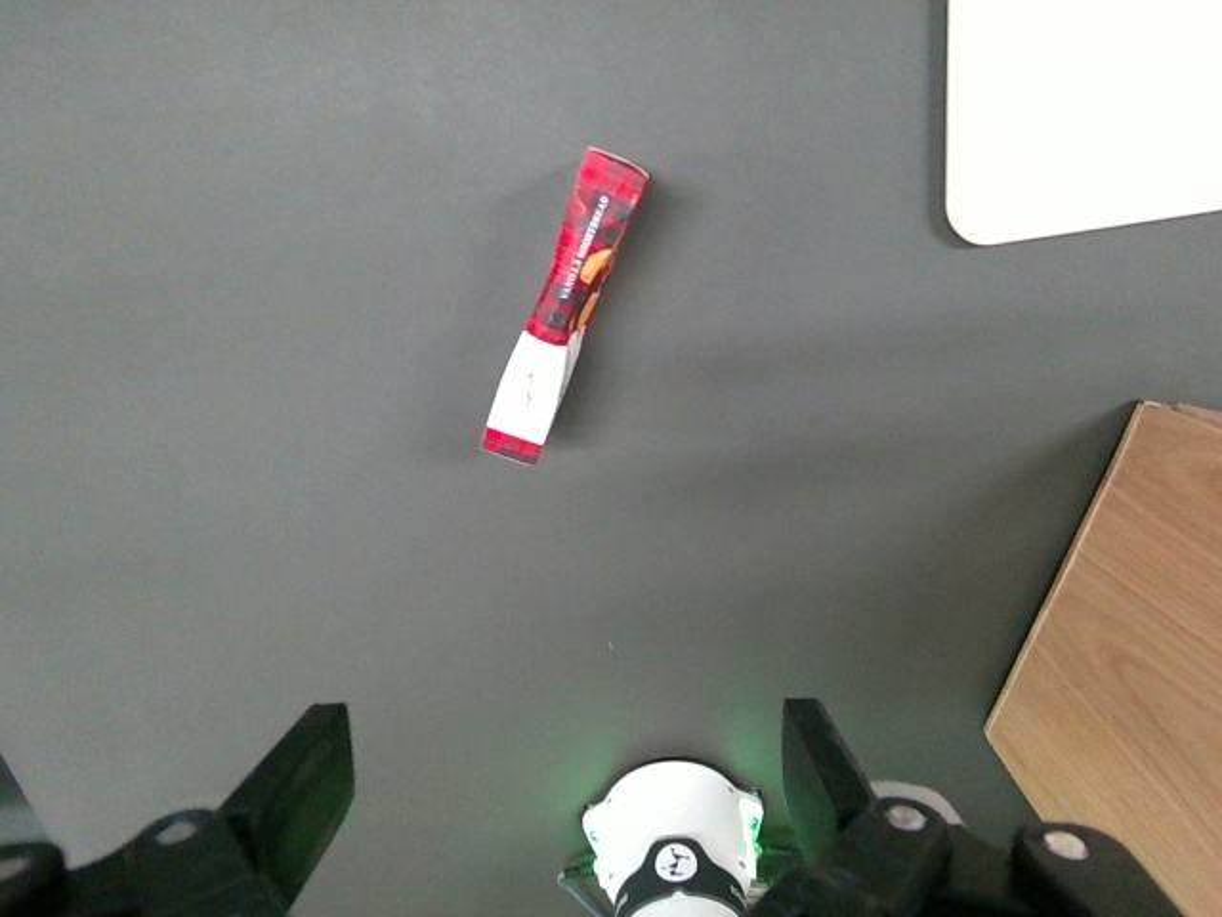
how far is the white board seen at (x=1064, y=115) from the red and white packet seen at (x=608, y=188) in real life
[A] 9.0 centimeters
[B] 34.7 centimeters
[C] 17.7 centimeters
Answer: [B]
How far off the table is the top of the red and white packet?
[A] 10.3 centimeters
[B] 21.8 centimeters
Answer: [A]
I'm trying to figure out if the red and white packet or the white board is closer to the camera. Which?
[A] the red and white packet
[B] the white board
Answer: [A]
